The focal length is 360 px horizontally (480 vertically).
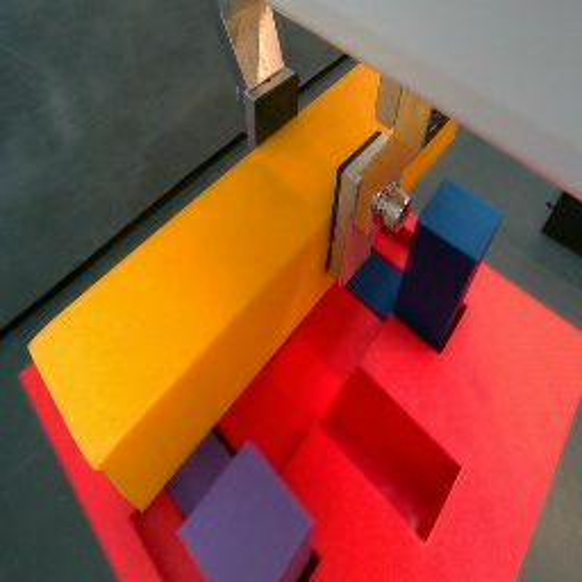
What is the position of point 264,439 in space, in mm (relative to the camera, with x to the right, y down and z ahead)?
(-10, 58, 187)

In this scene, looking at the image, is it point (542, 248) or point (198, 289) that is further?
point (542, 248)

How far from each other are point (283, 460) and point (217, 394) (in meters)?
0.085

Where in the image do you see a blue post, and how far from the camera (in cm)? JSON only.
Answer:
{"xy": [444, 264], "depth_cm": 16.6}

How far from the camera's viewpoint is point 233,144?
0.381 metres

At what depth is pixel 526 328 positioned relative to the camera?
20.2 centimetres

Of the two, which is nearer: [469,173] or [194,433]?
[194,433]

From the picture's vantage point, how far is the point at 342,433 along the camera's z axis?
0.226 m

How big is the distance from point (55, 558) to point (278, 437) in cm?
14.3

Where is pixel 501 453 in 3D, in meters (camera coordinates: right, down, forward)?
(0.105, 0.058, 0.171)

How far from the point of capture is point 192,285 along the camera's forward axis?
0.335 feet

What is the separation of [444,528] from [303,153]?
0.136 meters

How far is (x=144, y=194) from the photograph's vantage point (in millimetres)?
330

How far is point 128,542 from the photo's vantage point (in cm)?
15.7

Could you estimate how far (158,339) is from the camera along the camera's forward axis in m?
0.094

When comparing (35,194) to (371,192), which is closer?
(371,192)

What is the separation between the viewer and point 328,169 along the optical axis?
129 mm

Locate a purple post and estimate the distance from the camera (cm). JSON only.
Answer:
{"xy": [246, 519], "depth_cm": 10.7}

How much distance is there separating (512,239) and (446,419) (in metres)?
0.190
